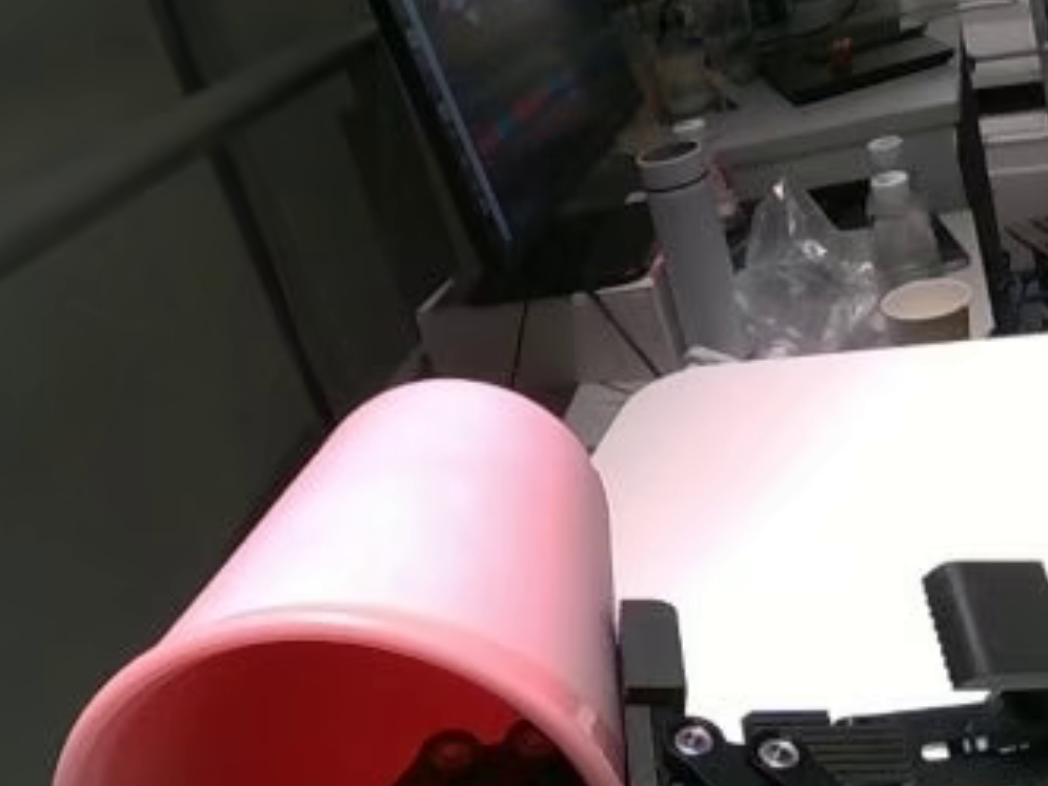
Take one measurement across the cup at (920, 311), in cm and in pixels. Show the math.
True size: about 6.9 cm
Endpoints: (882, 315), (967, 307)
Apparent size = sqrt((967 - 882)^2 + (315 - 307)^2) = 85 px
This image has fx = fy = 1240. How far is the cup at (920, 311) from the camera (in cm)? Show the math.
Distance = focal length * true size / apparent size = 1240 * 6.9 / 85 = 100.7 cm
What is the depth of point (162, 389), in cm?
122.6
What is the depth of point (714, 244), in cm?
117.3
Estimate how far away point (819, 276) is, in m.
1.161
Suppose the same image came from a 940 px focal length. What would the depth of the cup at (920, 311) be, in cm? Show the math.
Distance = focal length * true size / apparent size = 940 * 6.9 / 85 = 76.3 cm
